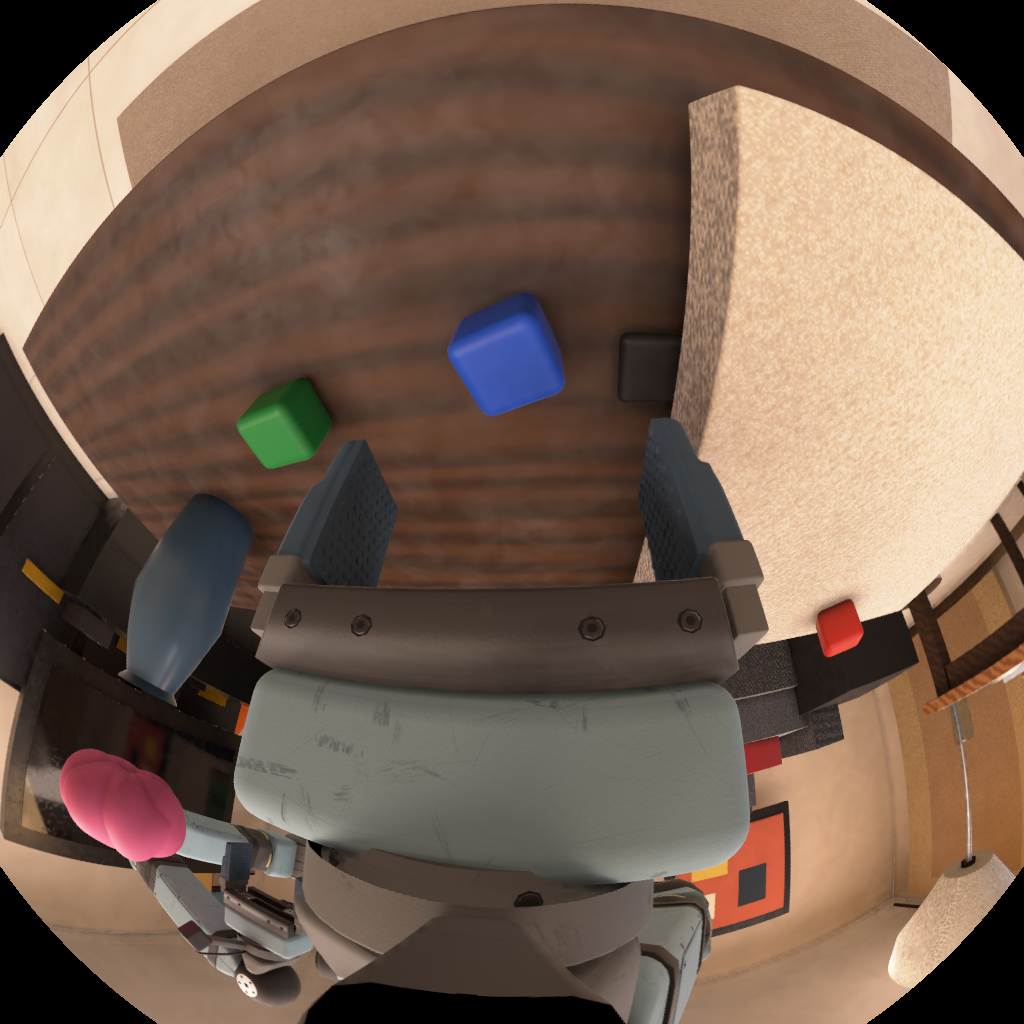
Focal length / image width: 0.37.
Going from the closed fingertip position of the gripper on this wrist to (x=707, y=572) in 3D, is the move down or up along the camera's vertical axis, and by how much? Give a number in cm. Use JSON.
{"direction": "down", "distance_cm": 2.9}

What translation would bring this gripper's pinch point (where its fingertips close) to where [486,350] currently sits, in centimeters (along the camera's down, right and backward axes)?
(-6.2, -1.1, -3.9)

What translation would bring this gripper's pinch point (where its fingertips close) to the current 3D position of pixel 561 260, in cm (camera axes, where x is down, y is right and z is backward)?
(-12.3, 2.9, -4.3)

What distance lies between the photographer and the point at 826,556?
236 mm

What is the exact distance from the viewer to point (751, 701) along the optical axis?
1.239m

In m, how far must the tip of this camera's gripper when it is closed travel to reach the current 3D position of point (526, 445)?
0.150

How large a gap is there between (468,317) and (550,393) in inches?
2.58

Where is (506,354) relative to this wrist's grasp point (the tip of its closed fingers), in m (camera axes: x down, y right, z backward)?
(-0.061, -0.001, -0.040)

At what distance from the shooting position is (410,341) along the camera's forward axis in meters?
0.215

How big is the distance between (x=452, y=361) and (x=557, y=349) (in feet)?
0.195

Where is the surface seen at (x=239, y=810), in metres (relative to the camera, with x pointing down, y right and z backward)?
(2.830, -2.584, -2.064)

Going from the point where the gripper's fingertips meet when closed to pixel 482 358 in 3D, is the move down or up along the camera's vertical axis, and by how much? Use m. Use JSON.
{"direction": "up", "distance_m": 0.060}

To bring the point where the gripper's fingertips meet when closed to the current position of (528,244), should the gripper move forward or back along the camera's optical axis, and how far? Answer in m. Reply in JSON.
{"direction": "forward", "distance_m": 0.037}

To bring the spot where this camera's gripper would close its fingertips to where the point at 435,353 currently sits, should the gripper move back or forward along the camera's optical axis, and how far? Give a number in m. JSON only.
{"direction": "forward", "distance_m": 0.091}

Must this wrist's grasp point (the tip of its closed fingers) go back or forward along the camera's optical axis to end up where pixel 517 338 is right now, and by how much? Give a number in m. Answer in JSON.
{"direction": "forward", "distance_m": 0.033}

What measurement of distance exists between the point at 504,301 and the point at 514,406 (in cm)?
6.0

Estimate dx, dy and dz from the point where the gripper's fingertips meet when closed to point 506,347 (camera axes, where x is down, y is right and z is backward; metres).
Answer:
(-0.063, -0.001, -0.037)

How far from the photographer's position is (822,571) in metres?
0.253

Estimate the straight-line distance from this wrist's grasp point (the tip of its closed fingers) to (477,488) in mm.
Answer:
185

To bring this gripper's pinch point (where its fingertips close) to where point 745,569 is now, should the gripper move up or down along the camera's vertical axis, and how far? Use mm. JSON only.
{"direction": "down", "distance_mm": 28}
